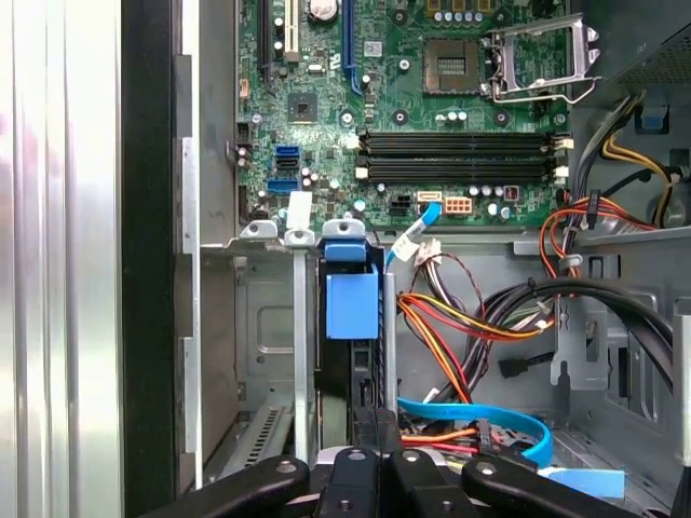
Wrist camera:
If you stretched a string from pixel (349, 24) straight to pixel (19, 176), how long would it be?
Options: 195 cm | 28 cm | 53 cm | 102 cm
28 cm
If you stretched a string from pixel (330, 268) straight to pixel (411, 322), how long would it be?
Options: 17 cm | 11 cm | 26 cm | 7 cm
11 cm
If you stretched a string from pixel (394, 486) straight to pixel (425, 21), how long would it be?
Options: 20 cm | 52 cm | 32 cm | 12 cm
32 cm
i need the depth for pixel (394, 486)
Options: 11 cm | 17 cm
11 cm
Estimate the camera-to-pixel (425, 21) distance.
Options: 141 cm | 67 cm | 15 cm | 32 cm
32 cm
